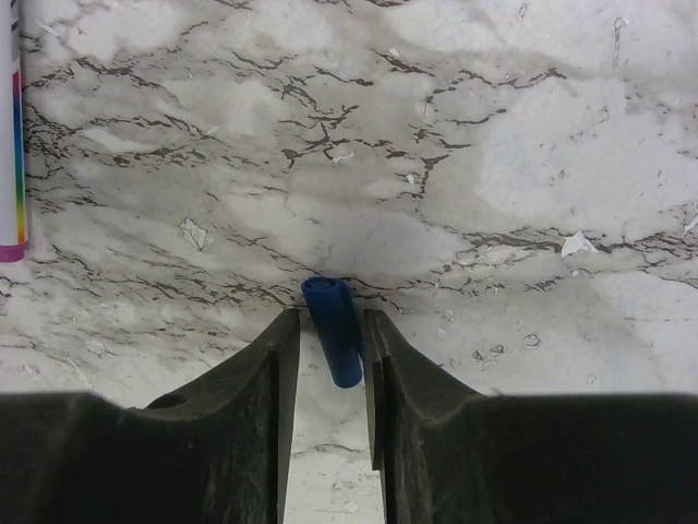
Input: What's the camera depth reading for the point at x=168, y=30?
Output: Roughly 11.7 cm.
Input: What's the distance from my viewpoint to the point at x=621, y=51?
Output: Roughly 11.1 cm.
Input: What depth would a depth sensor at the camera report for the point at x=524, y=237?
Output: Roughly 13.4 cm.
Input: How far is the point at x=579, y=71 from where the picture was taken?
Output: Roughly 11.3 cm.
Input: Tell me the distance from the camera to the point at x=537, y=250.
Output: Roughly 13.6 cm.
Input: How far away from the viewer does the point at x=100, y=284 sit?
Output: Roughly 15.4 cm.
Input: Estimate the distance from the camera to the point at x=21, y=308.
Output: Roughly 16.1 cm.
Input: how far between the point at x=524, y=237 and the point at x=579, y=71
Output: Roughly 4.8 cm.
